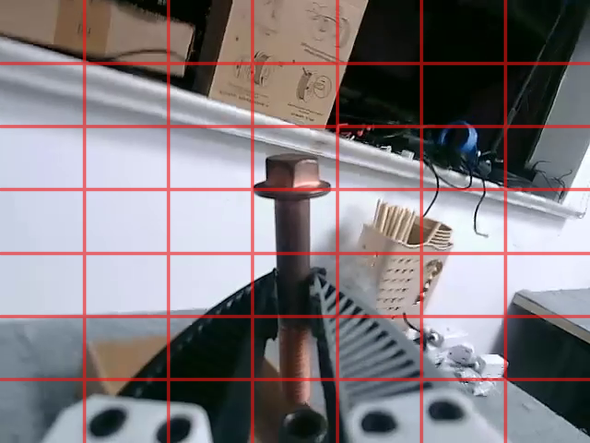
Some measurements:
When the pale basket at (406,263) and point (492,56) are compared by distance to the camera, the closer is the pale basket at (406,263).
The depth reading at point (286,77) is 57.7 centimetres.
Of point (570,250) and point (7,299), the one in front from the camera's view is point (7,299).
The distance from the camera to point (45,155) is 42.9 centimetres.
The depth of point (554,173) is 123.3 centimetres.
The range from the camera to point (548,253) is 122.2 centimetres.
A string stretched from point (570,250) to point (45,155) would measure 143.3 centimetres.
